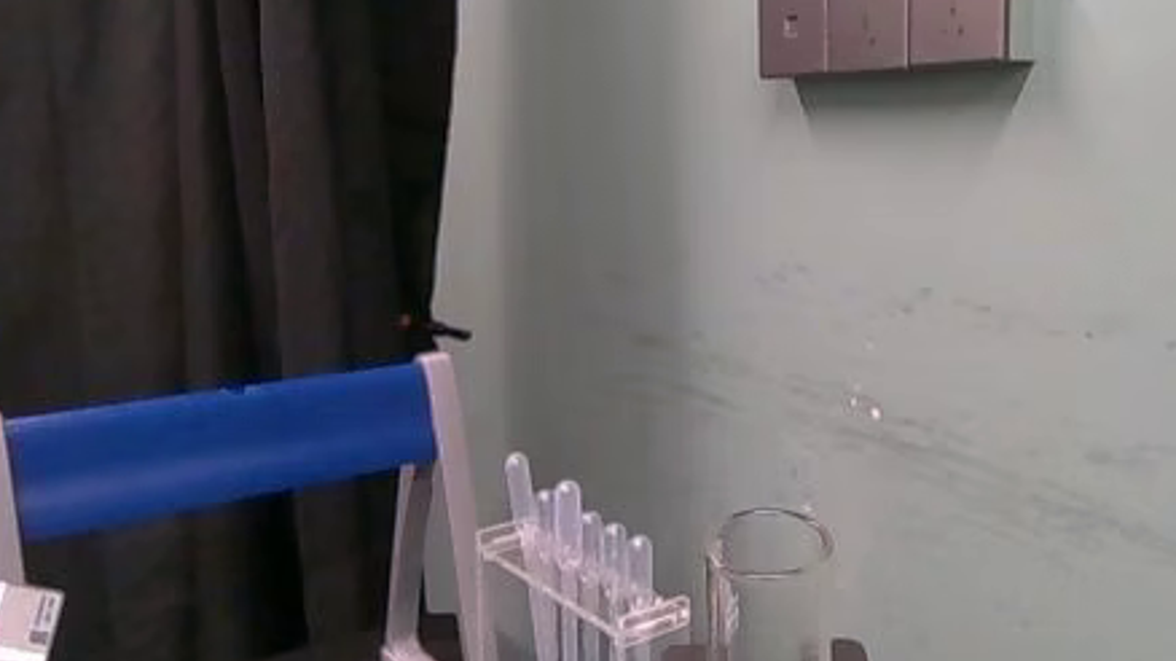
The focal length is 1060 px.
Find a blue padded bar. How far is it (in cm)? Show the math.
Position in the image: (95, 468)
Edges: (18, 481), (432, 417)
Size in pixels = √((432 - 18)² + (481 - 417)²) = 419 px
Physical size ≈ 25.1 cm
Depth = focal length × physical size / size in pixels = 1060 × 25.1 / 419 = 63.5 cm
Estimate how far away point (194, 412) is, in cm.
64.8
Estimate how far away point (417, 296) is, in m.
1.278
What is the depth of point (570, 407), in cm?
134.2
